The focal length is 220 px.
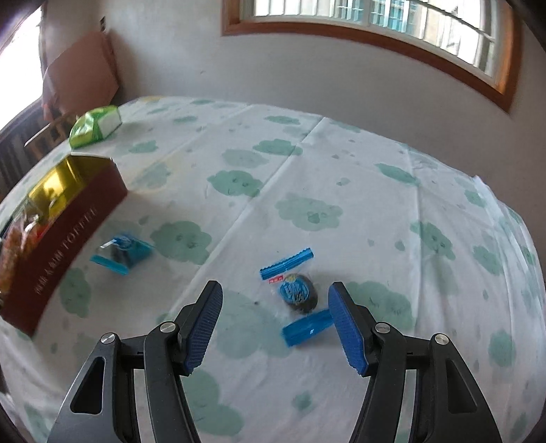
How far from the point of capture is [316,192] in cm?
23.4

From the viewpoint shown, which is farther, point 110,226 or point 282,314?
point 110,226

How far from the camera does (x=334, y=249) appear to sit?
0.602 feet

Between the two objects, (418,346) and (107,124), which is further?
(107,124)

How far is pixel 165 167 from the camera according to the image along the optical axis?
0.870 ft

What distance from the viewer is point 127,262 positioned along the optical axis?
5.98 inches

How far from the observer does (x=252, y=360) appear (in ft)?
0.394

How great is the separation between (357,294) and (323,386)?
7.6 cm

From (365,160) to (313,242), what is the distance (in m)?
0.181

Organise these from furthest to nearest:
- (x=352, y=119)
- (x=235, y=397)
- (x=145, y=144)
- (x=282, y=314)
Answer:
(x=352, y=119)
(x=145, y=144)
(x=282, y=314)
(x=235, y=397)

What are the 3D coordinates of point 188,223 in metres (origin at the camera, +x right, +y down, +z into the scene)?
(-0.082, 0.002, 0.199)

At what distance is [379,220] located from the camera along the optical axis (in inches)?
8.24

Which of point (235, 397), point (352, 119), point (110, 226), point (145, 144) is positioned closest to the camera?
point (235, 397)

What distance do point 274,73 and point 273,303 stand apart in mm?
1158

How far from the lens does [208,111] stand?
0.418m

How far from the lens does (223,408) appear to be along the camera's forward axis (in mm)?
96

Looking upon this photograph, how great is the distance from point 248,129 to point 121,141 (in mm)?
269

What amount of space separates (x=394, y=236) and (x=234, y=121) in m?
0.330

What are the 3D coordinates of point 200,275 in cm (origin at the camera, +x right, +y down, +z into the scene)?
(-5.8, 4.3, 16.2)

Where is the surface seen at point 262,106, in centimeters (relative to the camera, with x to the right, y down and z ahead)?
(-2.3, -25.5, 43.3)

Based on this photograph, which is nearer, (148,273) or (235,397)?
(235,397)

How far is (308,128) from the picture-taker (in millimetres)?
353

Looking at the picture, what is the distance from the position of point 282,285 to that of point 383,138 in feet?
1.203
